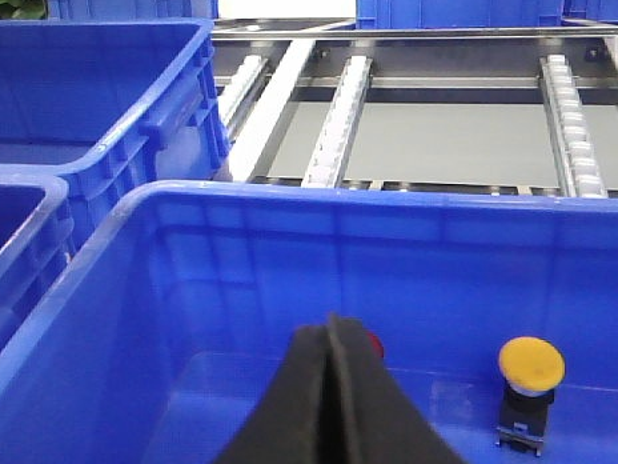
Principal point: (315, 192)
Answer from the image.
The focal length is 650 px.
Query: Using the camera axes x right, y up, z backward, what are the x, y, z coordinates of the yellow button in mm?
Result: (133, -104, -407)
